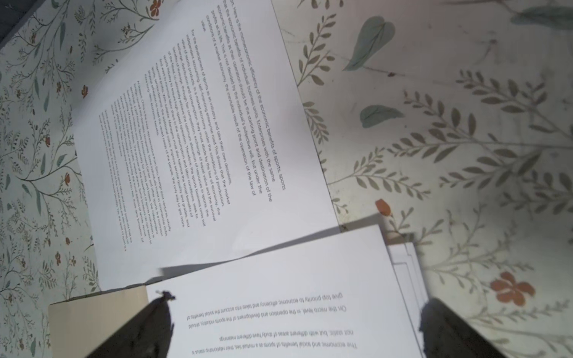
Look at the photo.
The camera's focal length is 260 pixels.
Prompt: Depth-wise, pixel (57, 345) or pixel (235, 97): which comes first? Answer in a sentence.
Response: That would be pixel (235, 97).

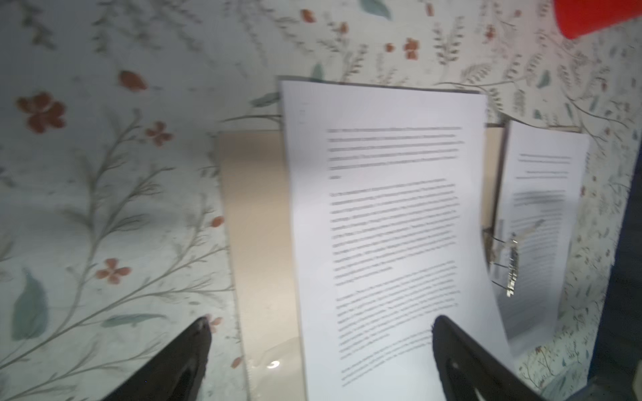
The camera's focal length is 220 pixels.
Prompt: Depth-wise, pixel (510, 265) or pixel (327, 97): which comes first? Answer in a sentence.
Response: That would be pixel (327, 97).

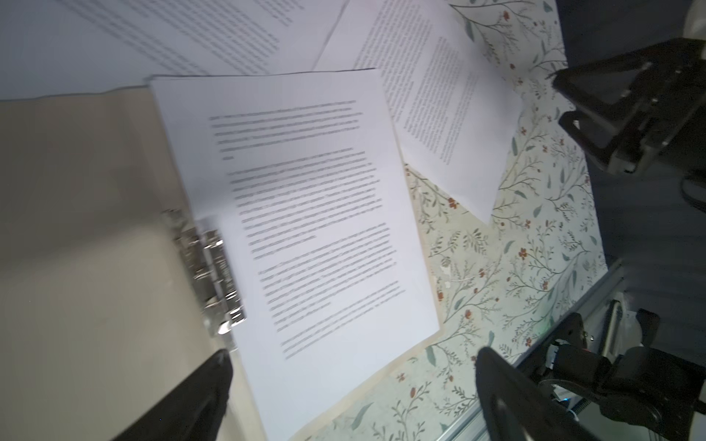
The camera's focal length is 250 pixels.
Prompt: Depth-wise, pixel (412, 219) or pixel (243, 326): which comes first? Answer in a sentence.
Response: That would be pixel (243, 326).

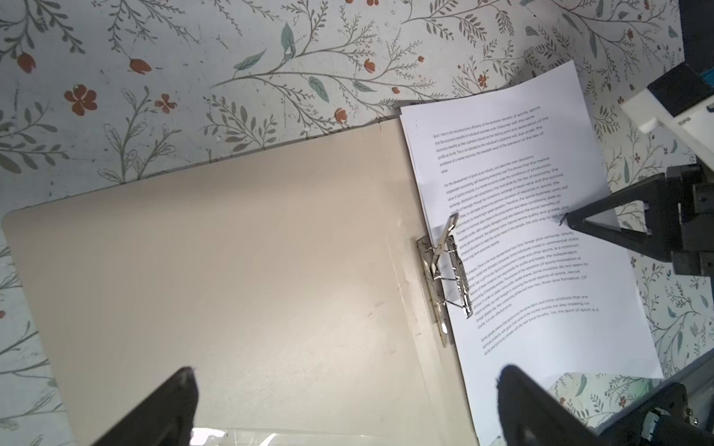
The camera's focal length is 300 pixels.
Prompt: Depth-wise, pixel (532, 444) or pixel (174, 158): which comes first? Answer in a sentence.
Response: That would be pixel (532, 444).

